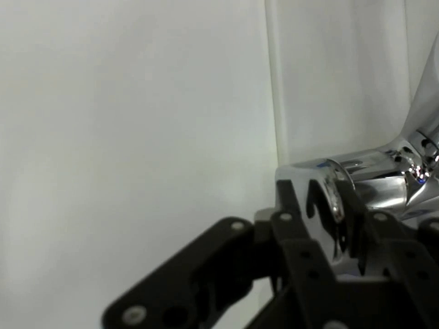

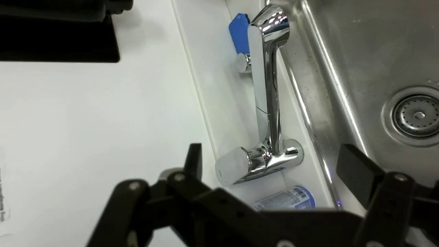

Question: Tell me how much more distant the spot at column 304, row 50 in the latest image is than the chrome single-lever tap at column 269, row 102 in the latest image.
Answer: 205 millimetres

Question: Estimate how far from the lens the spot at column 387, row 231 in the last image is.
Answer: 77 millimetres

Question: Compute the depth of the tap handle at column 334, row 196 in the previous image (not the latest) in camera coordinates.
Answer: 161 millimetres

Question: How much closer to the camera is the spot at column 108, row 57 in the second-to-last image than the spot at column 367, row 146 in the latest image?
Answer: 316 millimetres

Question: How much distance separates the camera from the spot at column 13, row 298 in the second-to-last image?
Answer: 217 millimetres

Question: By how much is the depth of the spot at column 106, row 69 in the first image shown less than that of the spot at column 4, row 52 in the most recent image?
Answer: 138 millimetres

